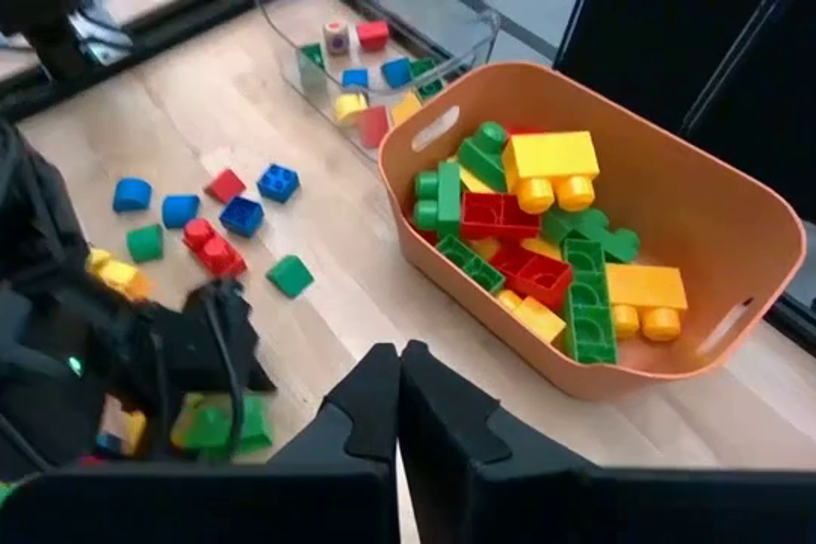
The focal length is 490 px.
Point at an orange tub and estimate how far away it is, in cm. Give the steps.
Pixel: (718, 227)
Edges: (438, 96), (733, 347)
Span in pixels = √((733 - 438)² + (347 - 96)²) = 387 px
Real span ≈ 28.2 cm
Depth = focal length · real span / span in pixels = 490 · 28.2 / 387 = 35.7 cm
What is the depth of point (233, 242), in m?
0.50
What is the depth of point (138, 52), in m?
0.65
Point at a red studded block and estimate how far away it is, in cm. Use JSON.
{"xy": [227, 186], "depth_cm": 51.8}
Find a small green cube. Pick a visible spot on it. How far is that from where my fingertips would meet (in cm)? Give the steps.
Where the fingertips would meet: at (400, 358), depth ≈ 10.9 cm
Small green cube: at (287, 274), depth ≈ 45.6 cm
Forward = object depth - fingertip depth = 45.6 - 10.9 = 34.7 cm
Right of the fingertips ≈ -7.1 cm
Down from the fingertips ≈ -1.9 cm
Distance = √(forward² + right² + down²) = √(34.7² + (-7.1)² + (-1.9)²) = 35.5 cm
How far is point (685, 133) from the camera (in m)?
1.40
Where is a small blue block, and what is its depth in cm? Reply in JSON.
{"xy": [241, 218], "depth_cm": 49.0}
